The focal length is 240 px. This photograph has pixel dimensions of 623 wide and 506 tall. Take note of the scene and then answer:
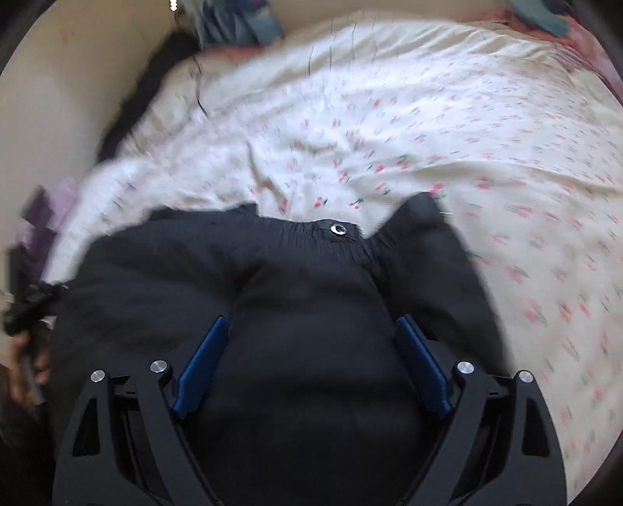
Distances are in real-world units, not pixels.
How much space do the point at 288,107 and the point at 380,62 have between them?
10.20 inches

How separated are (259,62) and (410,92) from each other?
1.738 ft

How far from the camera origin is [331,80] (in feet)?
1.414

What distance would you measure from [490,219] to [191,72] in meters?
0.968

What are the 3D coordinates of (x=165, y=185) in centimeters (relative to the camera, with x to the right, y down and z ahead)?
(-34.8, -16.5, 48.8)

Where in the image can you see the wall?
[58, 97]

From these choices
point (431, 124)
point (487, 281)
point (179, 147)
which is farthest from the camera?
point (179, 147)

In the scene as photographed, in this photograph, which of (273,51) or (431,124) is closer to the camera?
(431,124)

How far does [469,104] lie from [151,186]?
28.50 inches

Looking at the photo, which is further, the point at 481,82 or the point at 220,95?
the point at 220,95

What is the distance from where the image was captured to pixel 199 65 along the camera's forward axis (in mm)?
610

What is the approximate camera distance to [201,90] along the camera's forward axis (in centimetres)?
61.6

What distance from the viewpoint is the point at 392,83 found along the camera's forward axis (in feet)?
1.148

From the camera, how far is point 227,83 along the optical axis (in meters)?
0.594

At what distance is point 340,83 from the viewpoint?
1.347 feet

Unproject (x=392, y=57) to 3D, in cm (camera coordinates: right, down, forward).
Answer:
(19.9, -47.2, 40.6)

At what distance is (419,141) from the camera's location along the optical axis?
0.255 m

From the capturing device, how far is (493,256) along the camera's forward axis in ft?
0.560

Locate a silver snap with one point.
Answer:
[337,229]
